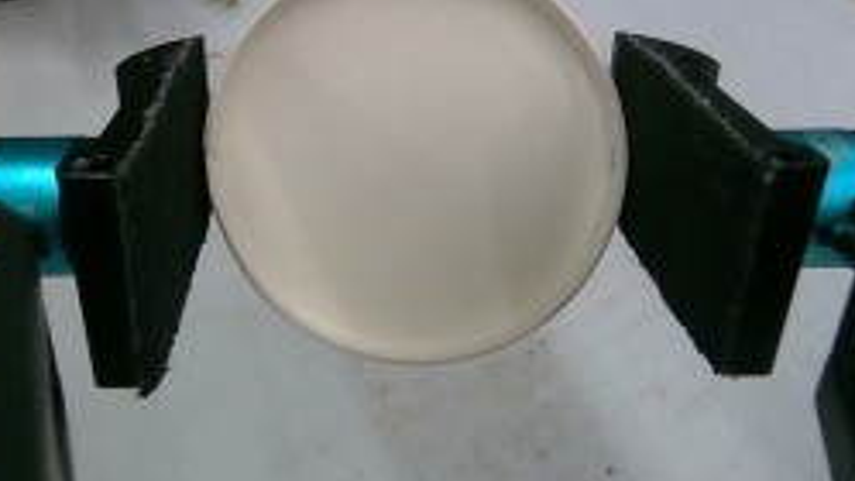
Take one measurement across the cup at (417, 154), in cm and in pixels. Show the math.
True size ≈ 5.3 cm
Opposite edges: (207, 154), (623, 154)
Size in pixels = 623 − 207 = 416 px
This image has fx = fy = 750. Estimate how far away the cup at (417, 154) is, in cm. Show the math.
Depth = focal length × true size ÷ size in pixels = 750 × 5.3 ÷ 416 = 9.6 cm
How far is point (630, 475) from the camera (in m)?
0.235
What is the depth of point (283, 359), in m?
0.267
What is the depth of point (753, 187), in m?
0.074
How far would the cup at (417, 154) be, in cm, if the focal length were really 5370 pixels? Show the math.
Depth = focal length × true size ÷ size in pixels = 5370 × 5.3 ÷ 416 = 68.4 cm
